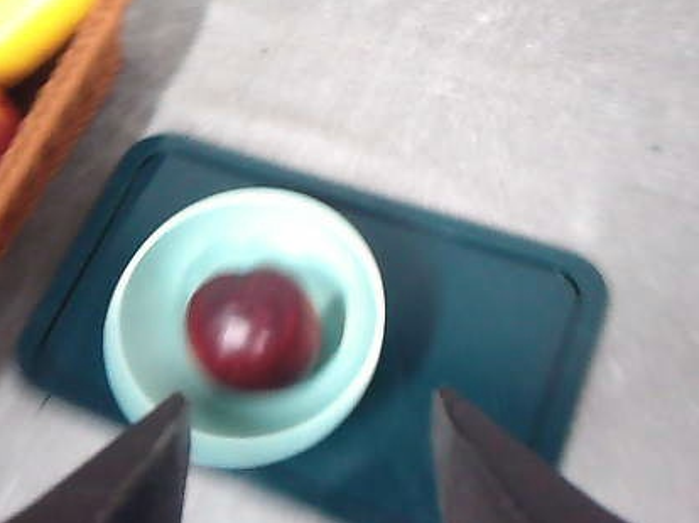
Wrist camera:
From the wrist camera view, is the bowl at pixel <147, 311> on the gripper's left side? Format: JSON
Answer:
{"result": true}
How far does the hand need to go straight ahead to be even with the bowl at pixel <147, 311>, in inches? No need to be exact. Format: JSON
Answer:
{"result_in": 8}
